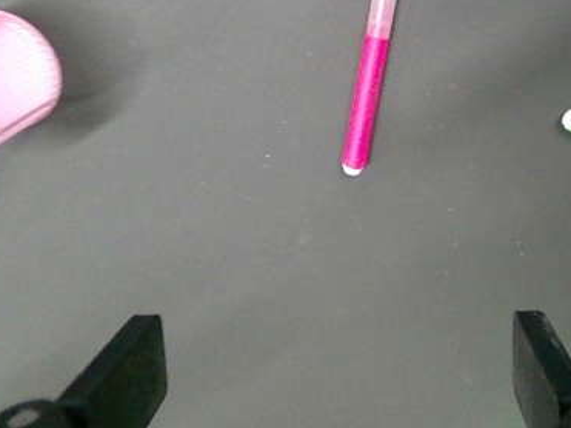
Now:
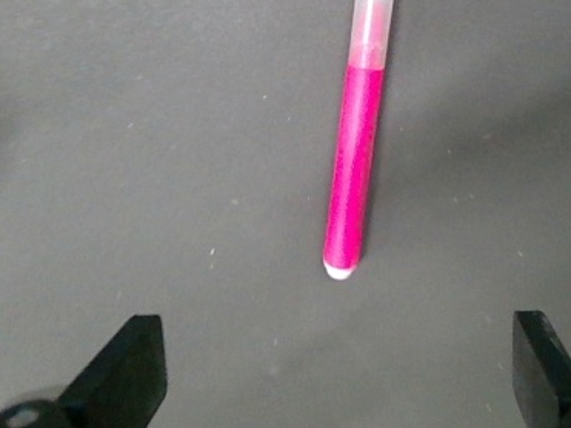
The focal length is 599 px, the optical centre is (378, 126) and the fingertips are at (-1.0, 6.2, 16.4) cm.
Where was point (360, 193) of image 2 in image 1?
[369, 119]
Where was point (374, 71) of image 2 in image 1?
[383, 40]
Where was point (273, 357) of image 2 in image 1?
[303, 231]
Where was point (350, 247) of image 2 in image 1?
[361, 154]
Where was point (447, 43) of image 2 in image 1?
[430, 26]
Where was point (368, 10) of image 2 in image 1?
[381, 1]
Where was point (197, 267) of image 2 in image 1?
[257, 165]
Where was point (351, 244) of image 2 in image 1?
[362, 152]
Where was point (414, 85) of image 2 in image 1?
[408, 50]
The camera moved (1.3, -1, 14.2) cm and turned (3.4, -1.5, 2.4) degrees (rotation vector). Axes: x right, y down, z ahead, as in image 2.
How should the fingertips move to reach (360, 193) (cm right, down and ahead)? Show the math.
Match in image 1: (369, 119)
Lens distortion: small
Without the rotation = (369, 119) rotated by (-3.4, 1.5, -2.4) degrees = (385, 155)
Parallax in y = 155 - 193 = -38 px
Pixels from centre = 155 - 126 = 29 px
Depth = (focal length * move down - pixels from centre * move ahead) / parallax = (599 * (-1) - 29 * 14.2) / (-38) = (-599 - 411.8) / (-38) = -1010.8 / (-38) = 26.6 cm
Right of the camera = (x - centre x) * depth / focal length = (360 - 378) * 26.6 / 599 = -0.8 cm
Down from the camera = (y - centre y) * depth / focal length = (193 - 126) * 26.6 / 599 = 3.0 cm
From the fingertips = (right, down, depth) - fingertips = (-0.8, 3.0, 26.6) - (-1.0, 6.2, 16.4) = (0.2, -3.2, 10.2) cm
Between the fingers? no
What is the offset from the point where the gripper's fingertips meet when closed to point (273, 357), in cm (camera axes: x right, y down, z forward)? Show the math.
Match in image 1: (303, 231)
Lens distortion: small
Without the rotation = (303, 231) rotated by (-3.4, 1.5, -2.4) degrees = (323, 270)
Parallax in y = 270 - 357 = -87 px
Pixels from centre = 270 - 126 = 144 px
Depth = (focal length * move down - pixels from centre * move ahead) / parallax = (599 * (-1) - 144 * 14.2) / (-87) = (-599 - 2044.8) / (-87) = -2643.8 / (-87) = 30.4 cm
Right of the camera = (x - centre x) * depth / focal length = (273 - 378) * 30.4 / 599 = -5.3 cm
Down from the camera = (y - centre y) * depth / focal length = (357 - 126) * 30.4 / 599 = 11.7 cm
From the fingertips = (right, down, depth) - fingertips = (-5.3, 11.7, 30.4) - (-1.0, 6.2, 16.4) = (-4.3, 5.5, 14.0) cm
Between the fingers? no
